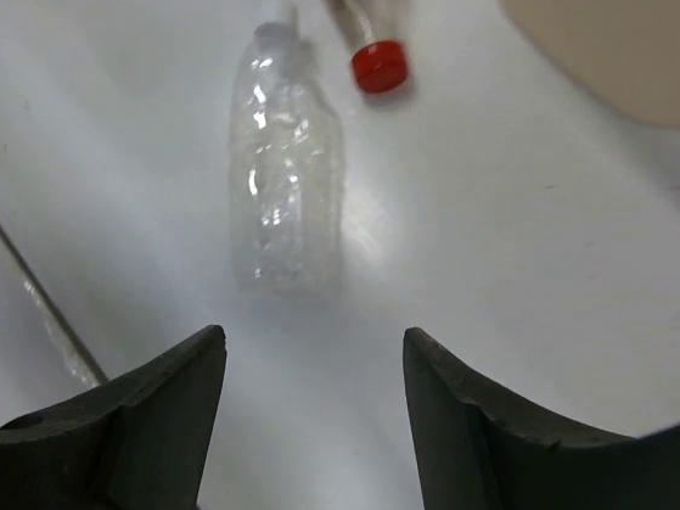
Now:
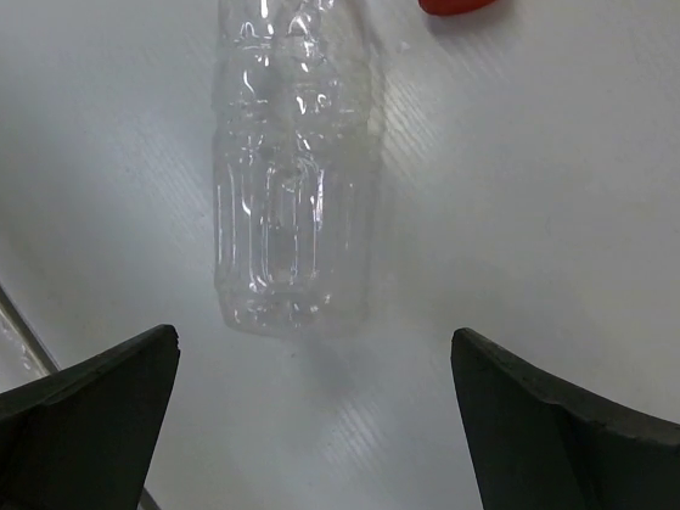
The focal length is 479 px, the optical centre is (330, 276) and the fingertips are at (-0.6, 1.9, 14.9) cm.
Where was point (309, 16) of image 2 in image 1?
[289, 97]
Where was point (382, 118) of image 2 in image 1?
[338, 159]
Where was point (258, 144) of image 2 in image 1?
[259, 171]
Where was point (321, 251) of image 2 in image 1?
[304, 238]
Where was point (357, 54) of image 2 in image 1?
[320, 118]
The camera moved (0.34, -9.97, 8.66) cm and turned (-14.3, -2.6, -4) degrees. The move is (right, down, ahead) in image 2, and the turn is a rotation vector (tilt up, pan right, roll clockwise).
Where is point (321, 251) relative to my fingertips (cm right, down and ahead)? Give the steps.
Match in image 1: (304, 238)
Lens distortion: small
Without the rotation = (304, 238) rotated by (14.3, 2.6, 4) degrees = (332, 112)
Parallax in y = 112 - 251 = -139 px
Pixels from centre = 112 - 276 = -164 px
Depth = (focal length * move down - pixels from centre * move ahead) / parallax = (479 * (-9.97) - (-164) * 8.66) / (-139) = (-4775.63 - (-1420.24)) / (-139) = -3355.39 / (-139) = 24.1 cm
Right of the camera = (x - centre x) * depth / focal length = (321 - 330) * 24.1 / 479 = -0.5 cm
Down from the camera = (y - centre y) * depth / focal length = (251 - 276) * 24.1 / 479 = -1.3 cm
Offset = (right, down, depth) - fingertips = (-0.5, -1.3, 24.1) - (-0.6, 1.9, 14.9) = (0.1, -3.2, 9.2) cm
Between the fingers? no
